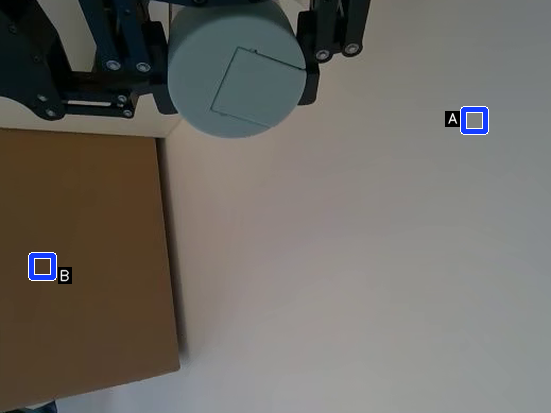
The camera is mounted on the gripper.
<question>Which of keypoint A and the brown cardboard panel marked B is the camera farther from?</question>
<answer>the brown cardboard panel marked B</answer>
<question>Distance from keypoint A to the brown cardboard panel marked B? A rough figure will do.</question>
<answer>76 cm</answer>
